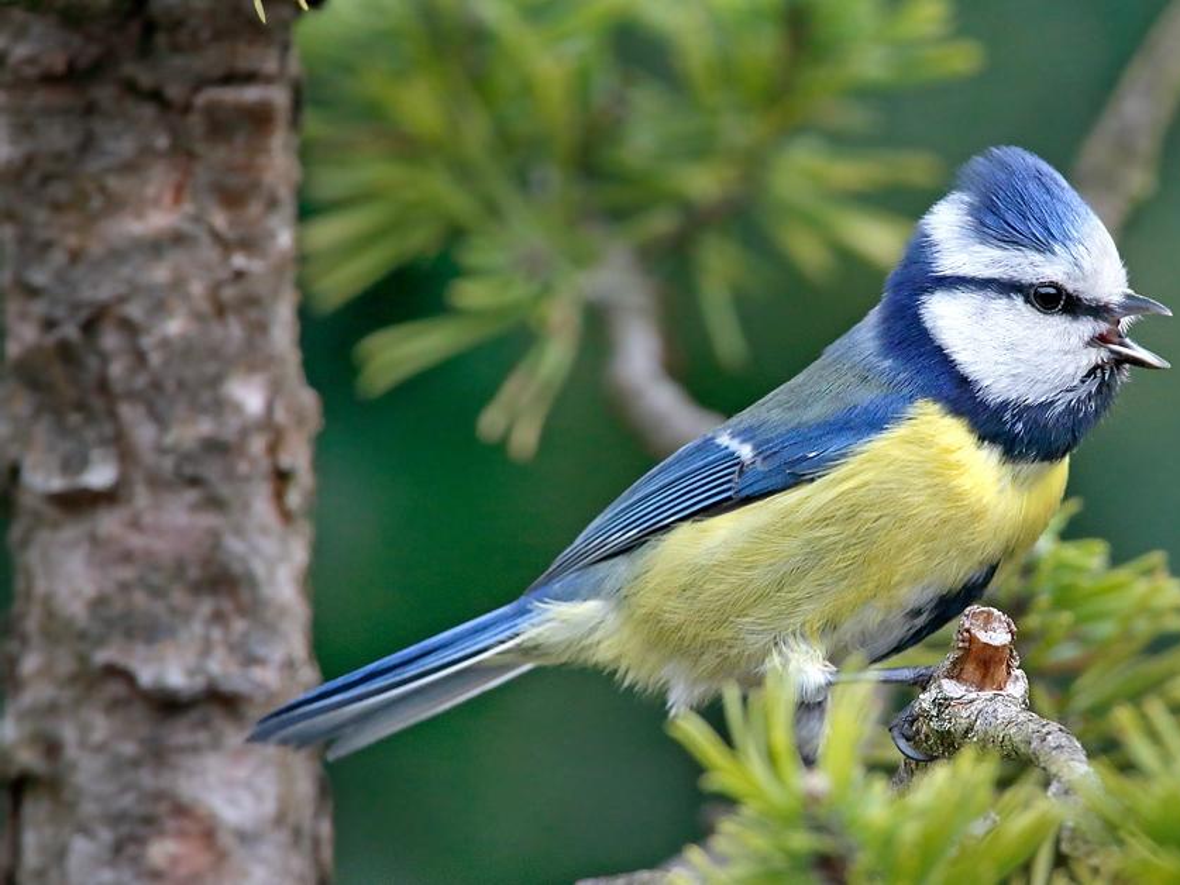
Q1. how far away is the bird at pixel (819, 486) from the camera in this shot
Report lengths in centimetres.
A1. around 28.0 centimetres

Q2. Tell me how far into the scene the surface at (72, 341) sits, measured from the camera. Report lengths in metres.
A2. around 0.247 metres

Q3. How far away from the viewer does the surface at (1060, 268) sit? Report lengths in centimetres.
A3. around 28.2 centimetres

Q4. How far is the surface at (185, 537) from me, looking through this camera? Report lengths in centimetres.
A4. around 24.9 centimetres

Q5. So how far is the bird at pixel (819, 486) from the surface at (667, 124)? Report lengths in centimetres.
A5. around 5.1 centimetres

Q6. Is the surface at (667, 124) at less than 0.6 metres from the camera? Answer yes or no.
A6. yes

